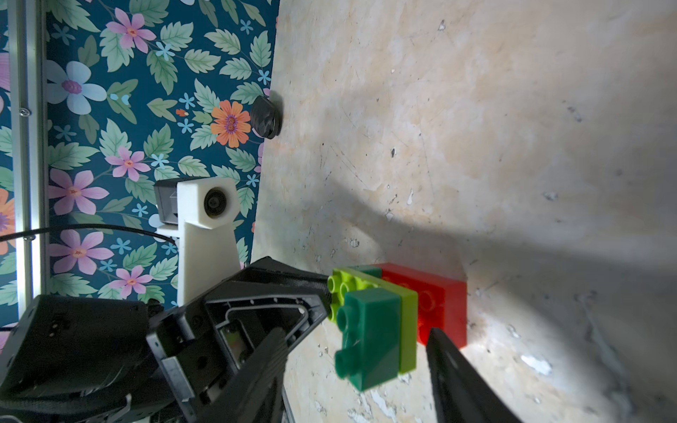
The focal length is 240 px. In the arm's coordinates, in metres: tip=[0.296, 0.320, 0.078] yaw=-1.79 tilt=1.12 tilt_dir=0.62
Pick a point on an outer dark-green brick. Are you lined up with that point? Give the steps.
Outer dark-green brick: pixel (370, 337)
Where the gripper would land if it went straight down: (419, 326)
Gap right in the picture ≈ 0.009 m (measured in the arm's xy plane; from this camera angle, the point appears left of the landing spot)
Gap up in the picture ≈ 0.003 m
Picture right, in the arm's axes = (cos(yaw), sin(yaw)) = (cos(-1.79), sin(-1.79)) = (-0.217, -0.976)
Picture up, in the arm's axes = (-sin(yaw), cos(yaw)) = (0.976, -0.217)
Move = gap right · picture right + gap up · picture up = 0.009 · (-0.217, -0.976) + 0.003 · (0.976, -0.217) = (0.001, -0.009) m
Target = tip + move = (0.296, 0.320) + (0.001, -0.009) = (0.297, 0.311) m
Length of the move = √(0.001² + (-0.009)²) = 0.009 m
Lined up (within 0.02 m)? 0.009 < 0.02, so yes
